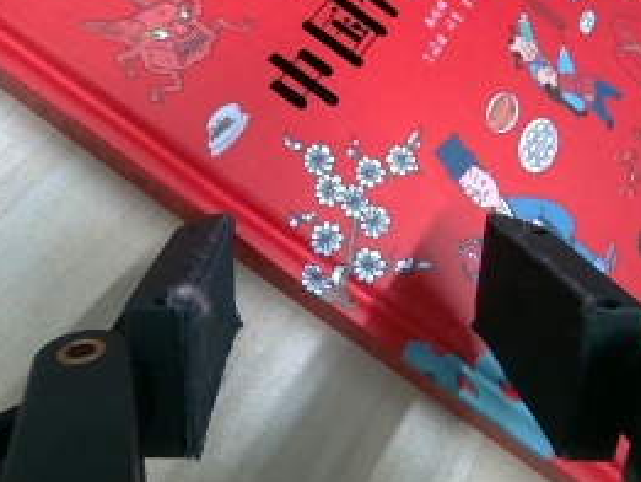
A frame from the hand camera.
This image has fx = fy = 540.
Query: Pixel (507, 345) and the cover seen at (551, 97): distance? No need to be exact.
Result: Roughly 8 cm
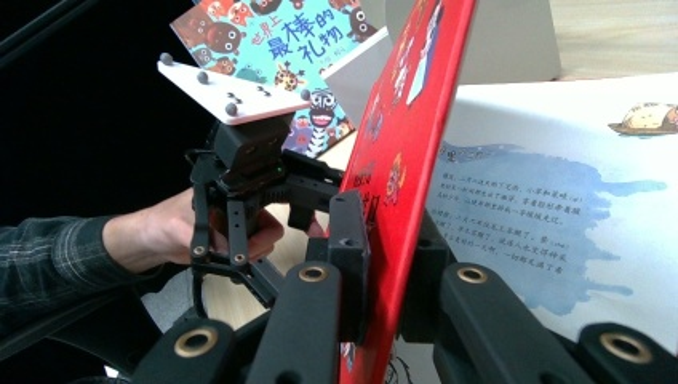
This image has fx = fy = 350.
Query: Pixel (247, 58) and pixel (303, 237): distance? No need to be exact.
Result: Roughly 25 cm
